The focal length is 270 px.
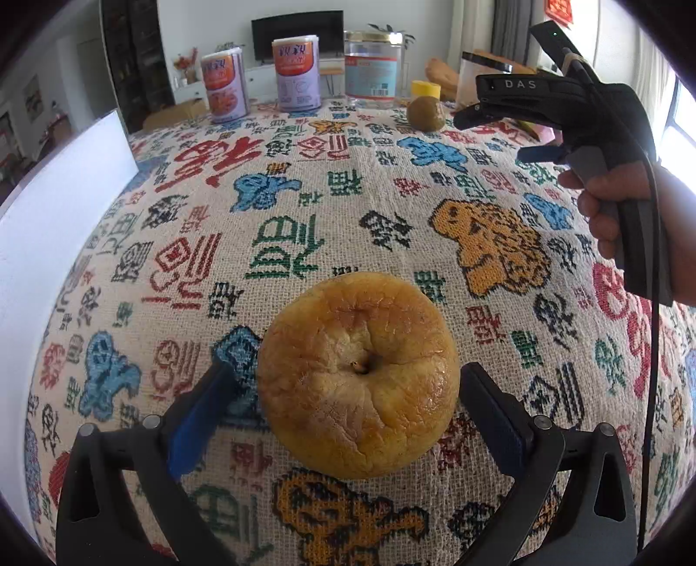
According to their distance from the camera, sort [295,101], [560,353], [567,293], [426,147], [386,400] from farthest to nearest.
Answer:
[295,101] > [426,147] > [567,293] > [560,353] > [386,400]

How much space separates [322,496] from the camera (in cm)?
8.2

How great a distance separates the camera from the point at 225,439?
94 millimetres

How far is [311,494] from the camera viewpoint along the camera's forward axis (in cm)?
8.2

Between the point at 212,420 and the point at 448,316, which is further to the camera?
the point at 448,316

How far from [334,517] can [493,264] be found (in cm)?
15.9

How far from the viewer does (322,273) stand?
14.7 cm

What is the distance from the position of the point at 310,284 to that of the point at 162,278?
0.101 m

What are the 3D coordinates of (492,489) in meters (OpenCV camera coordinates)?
(0.063, 0.085, 0.077)

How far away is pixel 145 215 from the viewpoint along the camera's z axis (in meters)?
0.191

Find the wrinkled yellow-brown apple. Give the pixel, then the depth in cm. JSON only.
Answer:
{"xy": [358, 374], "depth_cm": 7.9}

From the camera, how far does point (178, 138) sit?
1.032 ft

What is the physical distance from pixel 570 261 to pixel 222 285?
0.800 ft

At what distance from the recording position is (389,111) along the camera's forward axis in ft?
1.068

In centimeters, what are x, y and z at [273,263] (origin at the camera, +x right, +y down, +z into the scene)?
(-4.1, -1.4, 15.2)

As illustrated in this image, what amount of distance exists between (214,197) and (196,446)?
194mm

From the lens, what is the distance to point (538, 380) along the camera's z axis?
104 mm

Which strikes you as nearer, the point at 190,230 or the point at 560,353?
the point at 560,353
